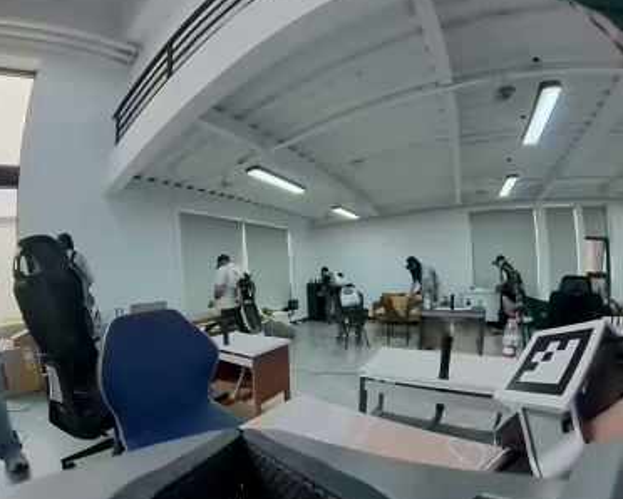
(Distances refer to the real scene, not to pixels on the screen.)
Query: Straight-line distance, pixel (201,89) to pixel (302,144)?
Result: 1.70 m
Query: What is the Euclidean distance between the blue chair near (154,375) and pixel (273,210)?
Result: 5.41 m
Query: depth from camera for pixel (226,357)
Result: 1.45 m
